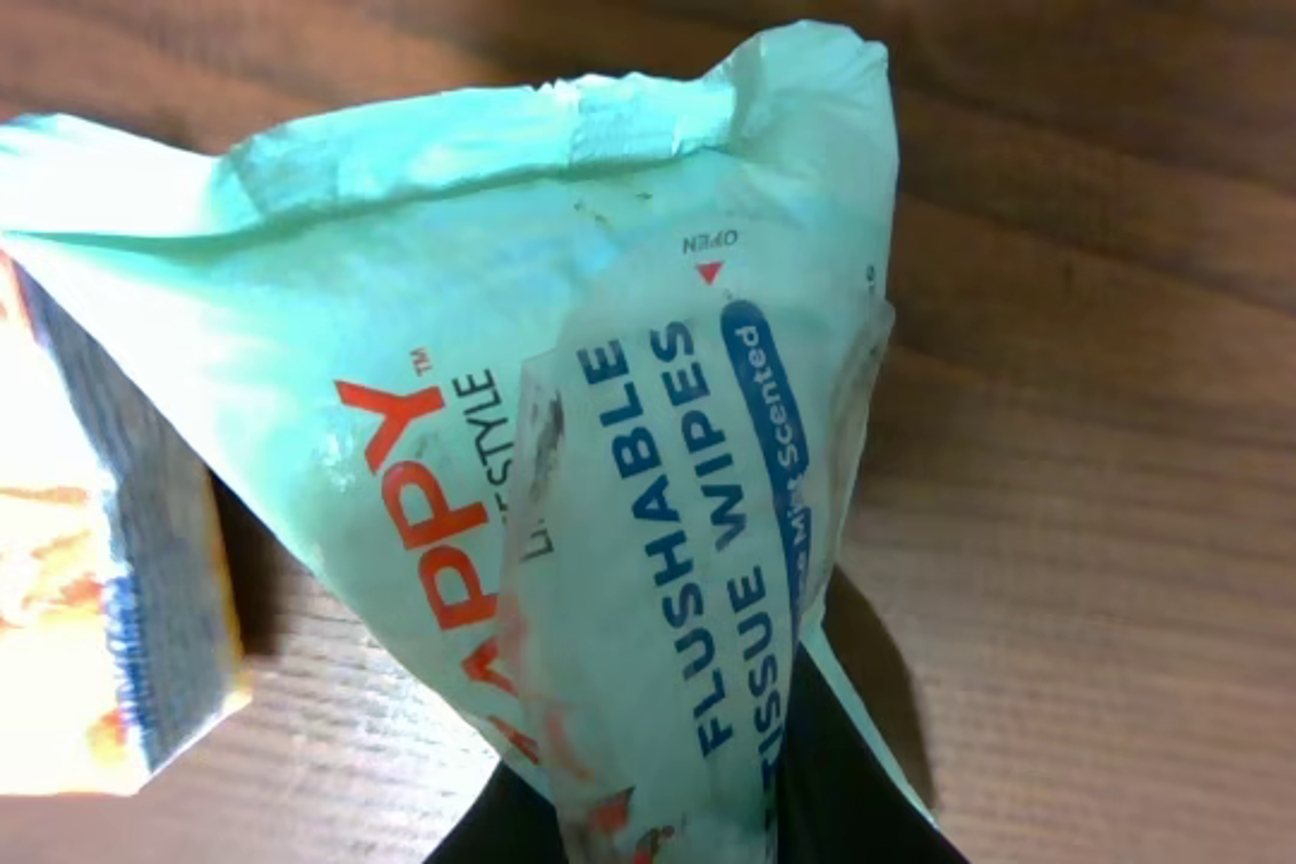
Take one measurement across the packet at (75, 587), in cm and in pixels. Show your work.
True size ≈ 6.1 cm
Endpoints: (75, 327), (75, 790)
Size in the image = 790 - 327 = 463 px
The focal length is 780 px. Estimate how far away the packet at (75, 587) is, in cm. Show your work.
Distance from the camera = focal length · true size / size in the image = 780 · 6.1 / 463 = 10.3 cm
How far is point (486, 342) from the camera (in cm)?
8.9
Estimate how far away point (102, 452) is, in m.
0.096
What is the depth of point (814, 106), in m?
0.097
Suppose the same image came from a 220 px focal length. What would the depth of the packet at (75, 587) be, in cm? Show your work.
Distance from the camera = focal length · true size / size in the image = 220 · 6.1 / 463 = 2.9 cm
